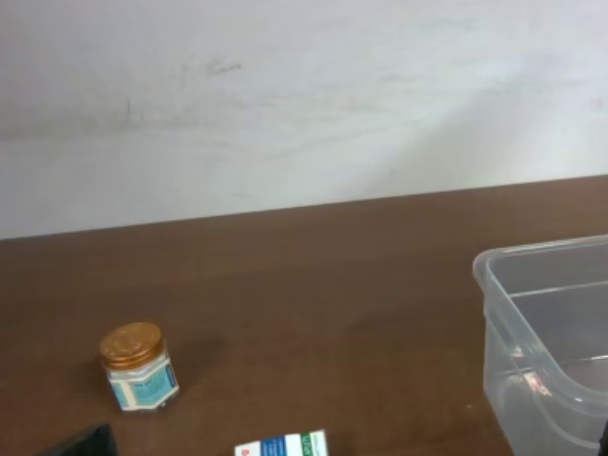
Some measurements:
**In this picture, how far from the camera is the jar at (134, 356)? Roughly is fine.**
about 12 in

